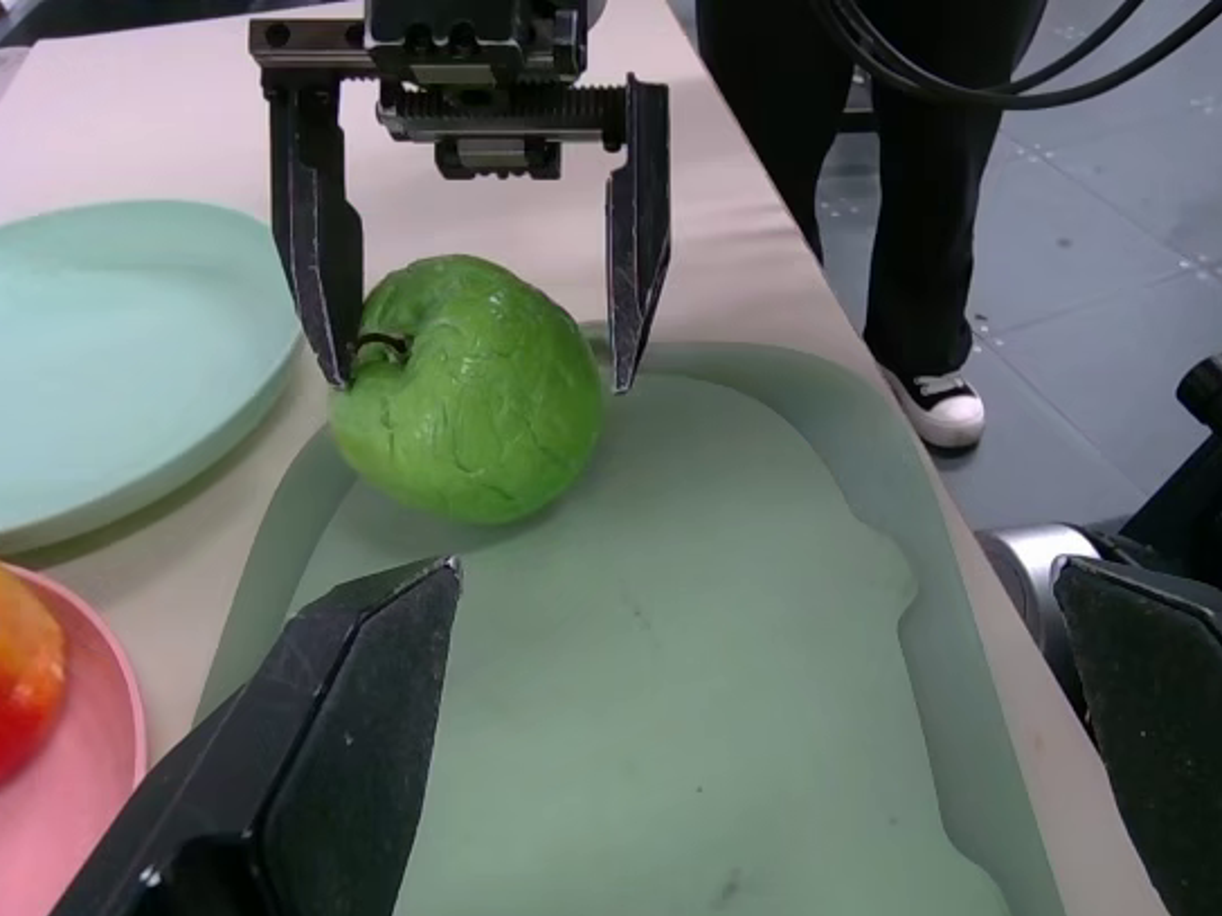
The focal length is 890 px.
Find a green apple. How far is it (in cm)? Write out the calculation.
Location: (473, 426)
Opposite edges: (360, 353), (596, 434)
Span in pixels = sqrt((596 - 360)^2 + (434 - 353)^2) = 250 px
Actual span: about 6.6 cm
Depth = focal length * actual span / span in pixels = 890 * 6.6 / 250 = 23.5 cm
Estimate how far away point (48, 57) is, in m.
0.563
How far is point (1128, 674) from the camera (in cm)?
8.8
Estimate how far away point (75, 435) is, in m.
0.307
